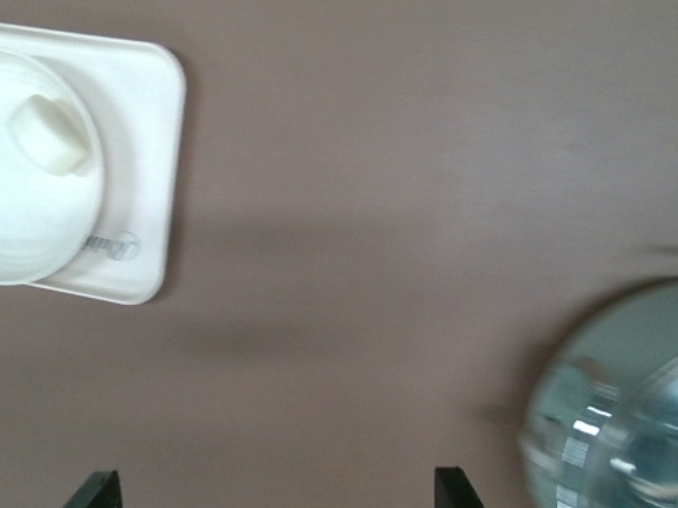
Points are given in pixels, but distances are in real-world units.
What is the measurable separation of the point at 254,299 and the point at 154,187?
0.416 ft

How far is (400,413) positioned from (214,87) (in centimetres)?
31.3

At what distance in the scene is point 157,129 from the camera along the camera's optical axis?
1.434 ft

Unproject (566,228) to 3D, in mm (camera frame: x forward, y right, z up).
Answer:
(419, 175, 19)

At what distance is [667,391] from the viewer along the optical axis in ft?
1.009

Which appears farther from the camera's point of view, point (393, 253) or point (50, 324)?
point (50, 324)

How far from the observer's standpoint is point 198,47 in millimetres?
433

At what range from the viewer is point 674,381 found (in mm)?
305

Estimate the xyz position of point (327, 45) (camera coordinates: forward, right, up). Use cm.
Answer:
(42.3, -1.0, 16.2)

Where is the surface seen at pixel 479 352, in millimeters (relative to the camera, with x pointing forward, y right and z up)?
(436, 115, -81)

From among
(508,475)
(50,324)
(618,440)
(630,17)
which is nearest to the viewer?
(618,440)

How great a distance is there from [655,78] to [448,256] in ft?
0.635

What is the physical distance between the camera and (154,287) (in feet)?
1.489

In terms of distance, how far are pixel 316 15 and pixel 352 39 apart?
1.32 inches

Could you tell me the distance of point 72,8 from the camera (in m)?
0.441

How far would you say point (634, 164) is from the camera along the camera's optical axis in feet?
1.340

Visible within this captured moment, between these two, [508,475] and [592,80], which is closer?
[592,80]

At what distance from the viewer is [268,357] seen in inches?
17.98

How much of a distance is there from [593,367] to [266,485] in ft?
0.965

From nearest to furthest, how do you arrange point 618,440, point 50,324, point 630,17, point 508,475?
point 618,440
point 630,17
point 508,475
point 50,324

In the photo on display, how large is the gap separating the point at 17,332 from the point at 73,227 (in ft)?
0.404

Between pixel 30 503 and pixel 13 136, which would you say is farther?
pixel 30 503

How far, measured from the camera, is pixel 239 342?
0.458 metres
